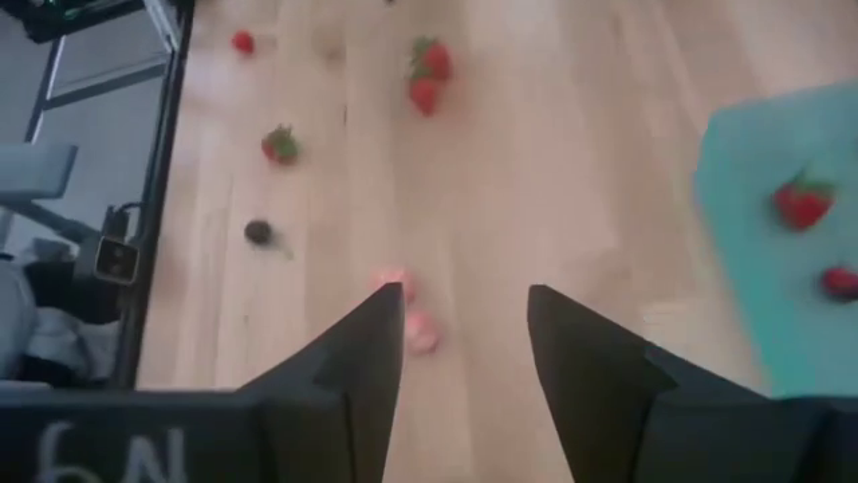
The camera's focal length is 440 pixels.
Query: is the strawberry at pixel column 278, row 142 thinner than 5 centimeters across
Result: yes
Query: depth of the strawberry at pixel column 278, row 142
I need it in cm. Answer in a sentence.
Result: From the viewpoint of this photo, the strawberry at pixel column 278, row 142 is 44.9 centimeters away.
